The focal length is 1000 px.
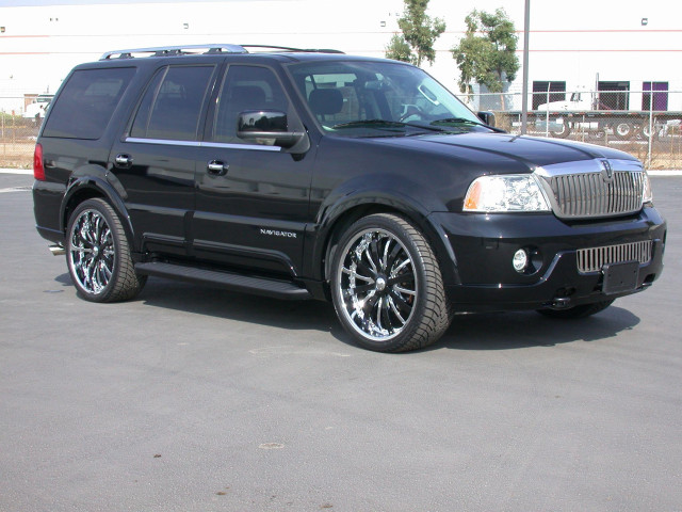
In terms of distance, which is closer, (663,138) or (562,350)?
(562,350)

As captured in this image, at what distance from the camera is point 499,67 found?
56.5m

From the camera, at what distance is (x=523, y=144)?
21.0ft

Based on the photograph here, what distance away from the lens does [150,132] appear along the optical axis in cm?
766

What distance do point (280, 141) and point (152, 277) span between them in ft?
10.8

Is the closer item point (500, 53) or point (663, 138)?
point (663, 138)

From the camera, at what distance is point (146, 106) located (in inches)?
307

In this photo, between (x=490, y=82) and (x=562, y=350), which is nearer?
(x=562, y=350)

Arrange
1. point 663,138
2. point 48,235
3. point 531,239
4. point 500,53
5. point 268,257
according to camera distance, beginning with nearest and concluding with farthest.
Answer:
point 531,239, point 268,257, point 48,235, point 663,138, point 500,53

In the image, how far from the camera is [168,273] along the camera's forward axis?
7441mm

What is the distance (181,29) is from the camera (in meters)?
62.0

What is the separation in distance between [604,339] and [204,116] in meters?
3.21

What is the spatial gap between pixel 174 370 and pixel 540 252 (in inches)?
88.3

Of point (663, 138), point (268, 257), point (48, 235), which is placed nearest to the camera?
point (268, 257)

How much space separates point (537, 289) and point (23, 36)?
65455 mm

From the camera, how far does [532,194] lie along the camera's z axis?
583 centimetres

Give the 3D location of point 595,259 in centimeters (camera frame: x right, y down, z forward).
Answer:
(151, 2, 596)

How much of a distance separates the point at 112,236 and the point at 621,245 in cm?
391

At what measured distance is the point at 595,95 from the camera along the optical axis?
5159 centimetres

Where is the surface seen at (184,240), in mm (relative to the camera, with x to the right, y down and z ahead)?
(-1143, -113, 7352)

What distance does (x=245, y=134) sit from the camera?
657 centimetres

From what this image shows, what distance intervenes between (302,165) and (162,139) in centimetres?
149

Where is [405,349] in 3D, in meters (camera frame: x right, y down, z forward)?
(0.40, 0.57, 6.15)
